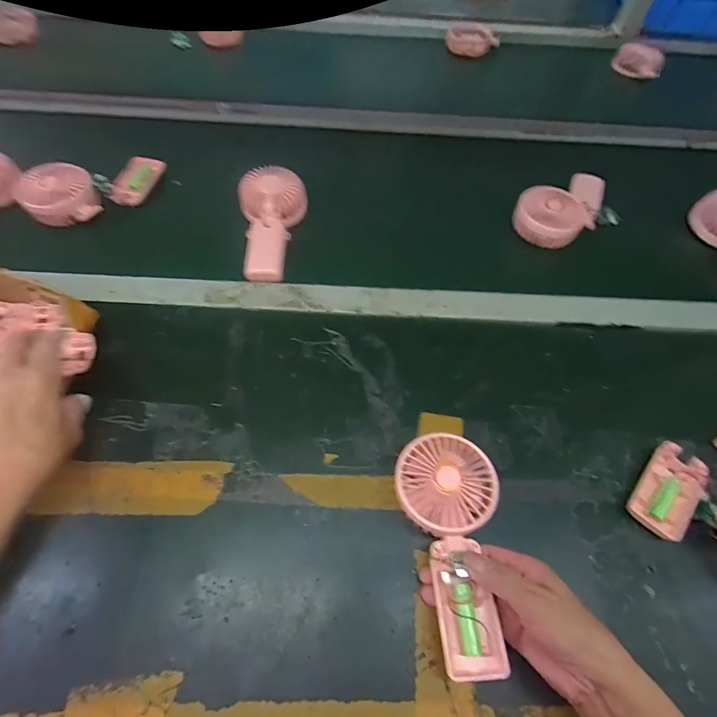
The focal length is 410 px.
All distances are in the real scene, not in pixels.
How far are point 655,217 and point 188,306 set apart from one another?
0.757 m

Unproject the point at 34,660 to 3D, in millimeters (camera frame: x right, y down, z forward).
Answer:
(-251, 233, 318)

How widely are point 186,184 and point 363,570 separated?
82.7cm

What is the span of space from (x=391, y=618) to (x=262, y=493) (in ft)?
0.507

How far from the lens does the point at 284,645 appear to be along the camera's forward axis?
13.04 inches

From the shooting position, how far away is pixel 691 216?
2.062ft

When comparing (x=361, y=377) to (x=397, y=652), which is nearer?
(x=397, y=652)

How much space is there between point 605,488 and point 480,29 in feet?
3.263

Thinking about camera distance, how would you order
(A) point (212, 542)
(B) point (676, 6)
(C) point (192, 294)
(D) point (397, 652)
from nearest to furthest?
1. (D) point (397, 652)
2. (A) point (212, 542)
3. (C) point (192, 294)
4. (B) point (676, 6)

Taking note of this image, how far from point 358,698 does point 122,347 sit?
1.330ft

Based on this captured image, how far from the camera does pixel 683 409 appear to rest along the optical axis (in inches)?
17.72

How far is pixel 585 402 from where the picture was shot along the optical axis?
0.456 m

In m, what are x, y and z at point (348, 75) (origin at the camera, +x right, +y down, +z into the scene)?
(-0.029, -0.804, 1.171)

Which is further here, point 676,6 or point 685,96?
point 685,96

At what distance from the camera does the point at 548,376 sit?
468 mm

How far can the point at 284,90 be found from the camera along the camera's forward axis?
1.243 metres

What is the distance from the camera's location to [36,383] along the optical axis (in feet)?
0.959

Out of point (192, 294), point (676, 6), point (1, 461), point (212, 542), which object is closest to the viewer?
point (1, 461)

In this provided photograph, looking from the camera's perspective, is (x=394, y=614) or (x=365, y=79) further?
(x=365, y=79)

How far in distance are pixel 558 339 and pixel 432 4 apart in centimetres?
115.3

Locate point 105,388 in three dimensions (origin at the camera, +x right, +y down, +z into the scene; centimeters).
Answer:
(-26.6, 3.1, 43.2)

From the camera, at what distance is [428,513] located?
346mm

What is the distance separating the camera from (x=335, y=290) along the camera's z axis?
0.526 m
